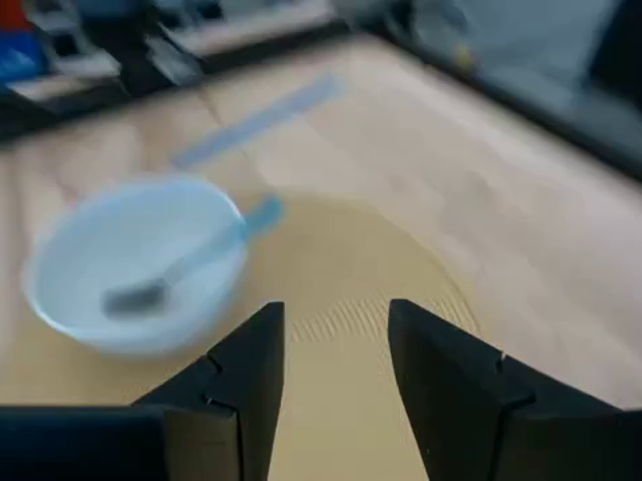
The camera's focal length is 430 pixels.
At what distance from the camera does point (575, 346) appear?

314 mm

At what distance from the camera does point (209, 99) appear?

570 mm

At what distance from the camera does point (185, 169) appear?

470 mm

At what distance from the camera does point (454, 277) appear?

358 mm

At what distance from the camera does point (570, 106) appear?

2060 mm

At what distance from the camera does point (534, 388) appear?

64 mm

